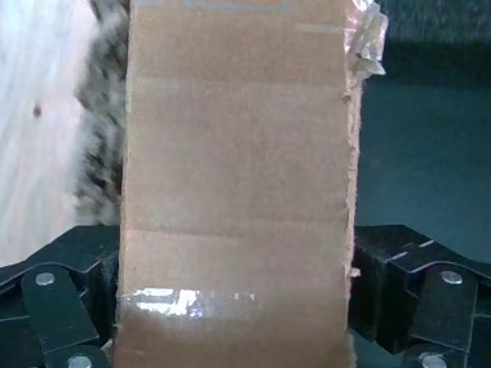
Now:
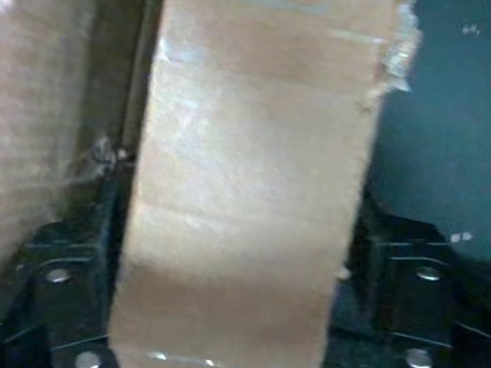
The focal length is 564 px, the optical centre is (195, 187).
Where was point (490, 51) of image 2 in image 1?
[388, 180]
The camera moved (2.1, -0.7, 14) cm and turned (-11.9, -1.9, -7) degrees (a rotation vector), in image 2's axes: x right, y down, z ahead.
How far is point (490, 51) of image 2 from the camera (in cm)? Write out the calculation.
In image 1: (388, 180)
Lens distortion: small
Corrected for the turn = (388, 180) rotated by (11.9, 1.9, 7) degrees = (420, 86)
Disparity in x = 420 − 490 = -70 px
Pixels from centre = 420 − 195 = 225 px
Depth = (focal length × move right − pixels from centre × move ahead) / disparity = (564 × 2.1 − 225 × 14) / (-70) = (1184.4 − 3150) / (-70) = -1965.6 / (-70) = 28.1 cm
